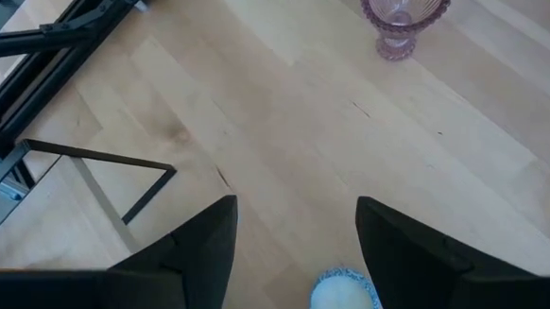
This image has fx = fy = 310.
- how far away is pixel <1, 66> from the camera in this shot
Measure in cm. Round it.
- 51 cm
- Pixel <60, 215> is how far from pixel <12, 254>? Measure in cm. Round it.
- 5 cm
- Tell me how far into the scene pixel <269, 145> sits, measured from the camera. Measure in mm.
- 350 mm
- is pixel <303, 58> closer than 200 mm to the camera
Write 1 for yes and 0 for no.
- 0
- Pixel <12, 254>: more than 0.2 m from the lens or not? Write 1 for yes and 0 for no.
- 1
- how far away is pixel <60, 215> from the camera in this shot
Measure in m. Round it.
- 0.23 m
